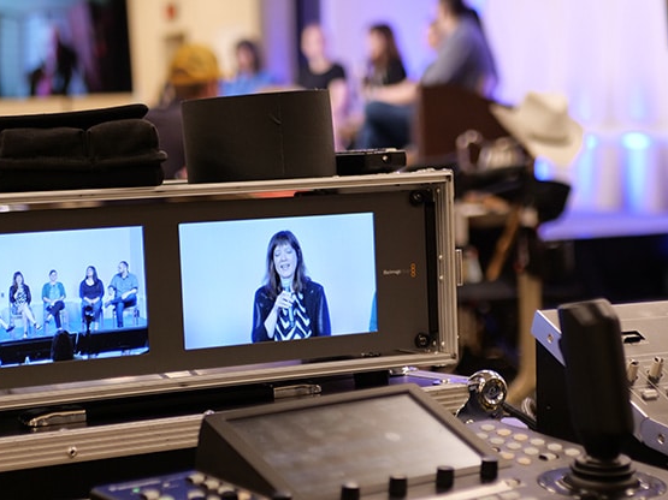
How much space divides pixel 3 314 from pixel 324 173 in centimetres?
41

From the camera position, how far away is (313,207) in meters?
1.46

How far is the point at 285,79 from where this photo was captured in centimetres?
1165

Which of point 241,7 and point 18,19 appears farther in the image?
point 241,7

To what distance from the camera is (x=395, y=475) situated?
1.19 metres

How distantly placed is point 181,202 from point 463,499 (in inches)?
18.4

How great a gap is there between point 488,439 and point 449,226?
291 millimetres

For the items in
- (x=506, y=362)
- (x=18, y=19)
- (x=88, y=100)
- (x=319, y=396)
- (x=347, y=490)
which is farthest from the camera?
(x=88, y=100)

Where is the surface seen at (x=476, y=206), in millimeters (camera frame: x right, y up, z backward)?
(583, 180, -5202)

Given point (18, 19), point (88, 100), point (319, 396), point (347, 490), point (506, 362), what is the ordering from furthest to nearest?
1. point (88, 100)
2. point (18, 19)
3. point (506, 362)
4. point (319, 396)
5. point (347, 490)

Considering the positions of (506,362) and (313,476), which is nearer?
(313,476)

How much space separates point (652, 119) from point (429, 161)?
198 centimetres

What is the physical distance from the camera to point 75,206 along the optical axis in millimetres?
1353

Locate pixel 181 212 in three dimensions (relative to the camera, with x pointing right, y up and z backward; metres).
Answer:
(-0.17, 0.04, -1.41)

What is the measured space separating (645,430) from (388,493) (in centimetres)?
35

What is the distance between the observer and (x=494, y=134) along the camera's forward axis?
20.3ft

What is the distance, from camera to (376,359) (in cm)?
151

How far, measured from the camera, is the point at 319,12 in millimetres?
11307

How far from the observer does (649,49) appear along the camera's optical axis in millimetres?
6951

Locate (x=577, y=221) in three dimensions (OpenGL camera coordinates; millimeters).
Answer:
(1308, 152, -6801)

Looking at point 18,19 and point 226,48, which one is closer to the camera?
point 18,19

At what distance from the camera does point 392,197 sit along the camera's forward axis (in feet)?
4.94

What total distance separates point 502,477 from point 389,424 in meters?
0.13
